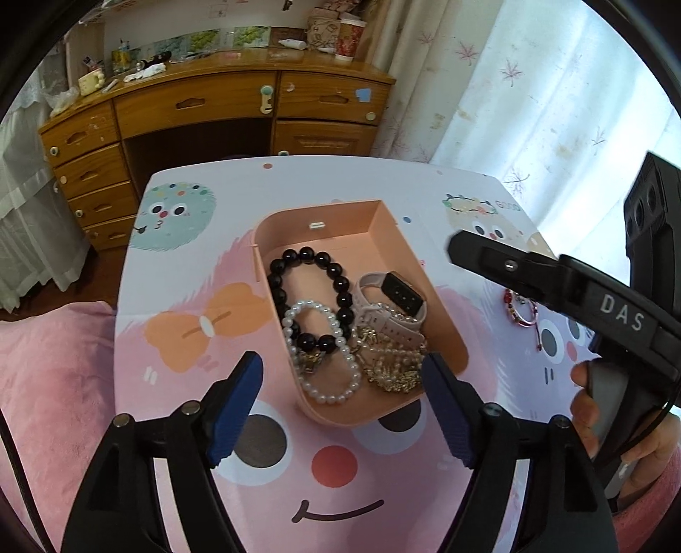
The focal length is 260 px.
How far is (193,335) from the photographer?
19.1cm

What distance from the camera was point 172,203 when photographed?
258mm

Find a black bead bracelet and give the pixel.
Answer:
(315, 294)

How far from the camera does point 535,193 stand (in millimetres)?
398

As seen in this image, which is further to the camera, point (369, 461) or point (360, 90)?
point (360, 90)

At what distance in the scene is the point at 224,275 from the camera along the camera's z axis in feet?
0.741

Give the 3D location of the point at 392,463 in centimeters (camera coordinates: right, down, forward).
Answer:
(4.2, 13.6, 17.0)

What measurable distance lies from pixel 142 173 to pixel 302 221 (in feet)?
2.811

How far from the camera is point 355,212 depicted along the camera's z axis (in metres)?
0.251

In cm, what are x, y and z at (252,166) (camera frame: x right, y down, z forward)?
(-11.9, -16.8, 31.8)

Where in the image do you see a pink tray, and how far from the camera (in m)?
[443,323], 0.202 m

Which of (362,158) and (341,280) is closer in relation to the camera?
(341,280)

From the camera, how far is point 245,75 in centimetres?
49.2

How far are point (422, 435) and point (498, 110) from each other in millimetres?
614

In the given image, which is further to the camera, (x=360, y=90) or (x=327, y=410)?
(x=360, y=90)

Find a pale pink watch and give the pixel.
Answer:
[392, 306]

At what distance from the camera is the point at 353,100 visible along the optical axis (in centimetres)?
64.0

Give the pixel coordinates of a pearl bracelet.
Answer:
(328,353)

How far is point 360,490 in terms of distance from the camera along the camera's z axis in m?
0.154

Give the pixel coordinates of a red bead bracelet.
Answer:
(522, 309)

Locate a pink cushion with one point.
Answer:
[51,374]

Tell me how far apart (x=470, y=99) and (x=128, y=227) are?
46.23 inches

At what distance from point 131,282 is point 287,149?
70.4 centimetres
